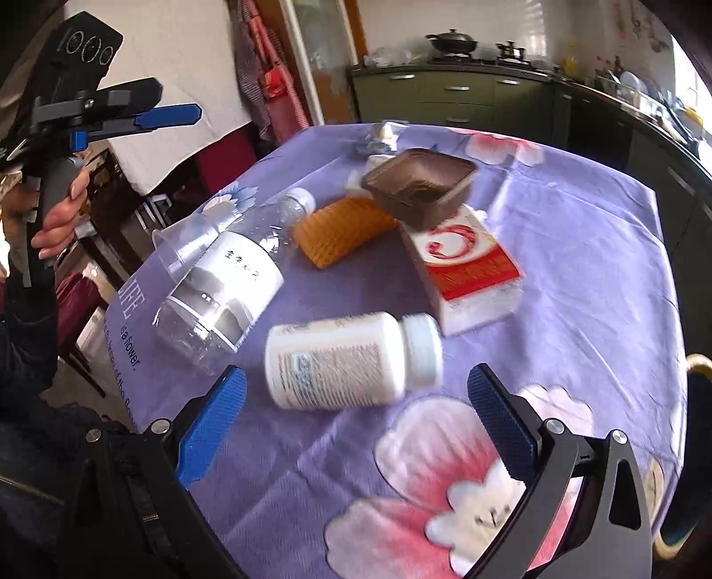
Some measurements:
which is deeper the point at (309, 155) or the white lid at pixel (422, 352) the point at (309, 155)
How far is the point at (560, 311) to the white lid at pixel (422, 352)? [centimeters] roughly 11.9 cm
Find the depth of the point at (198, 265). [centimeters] roughly 16.8 cm
